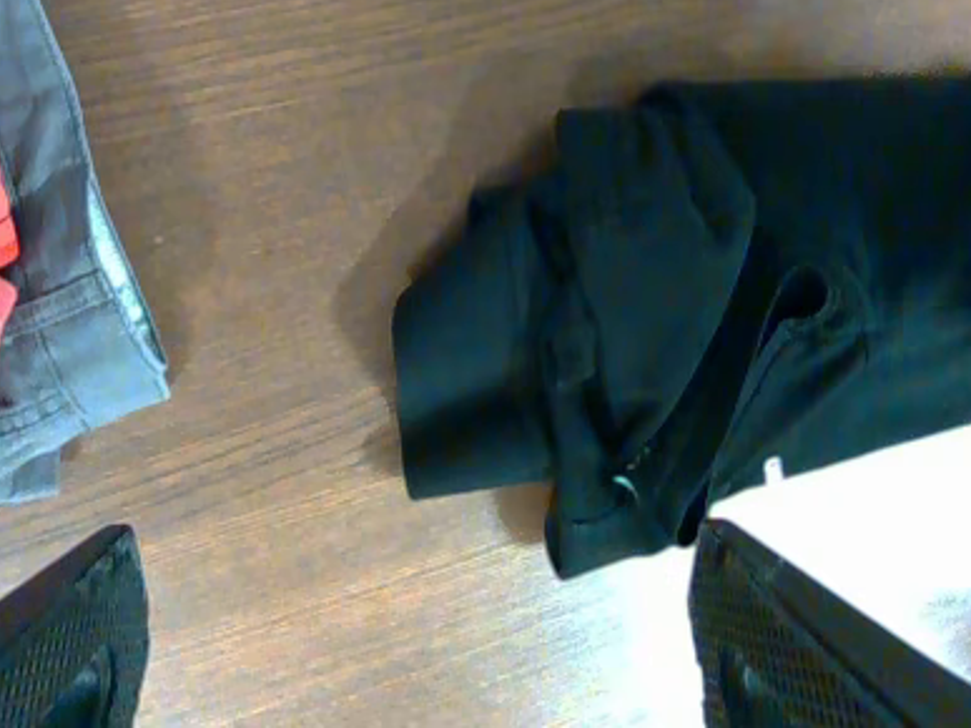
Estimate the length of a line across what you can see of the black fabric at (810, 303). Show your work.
Actual span ≈ 19.9 cm
Endpoints: (747, 84), (854, 456)
Apparent span = √((854 - 747)² + (456 - 84)²) = 387 px
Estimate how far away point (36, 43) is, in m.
0.310
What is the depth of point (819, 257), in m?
0.387
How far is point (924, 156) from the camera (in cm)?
41.6
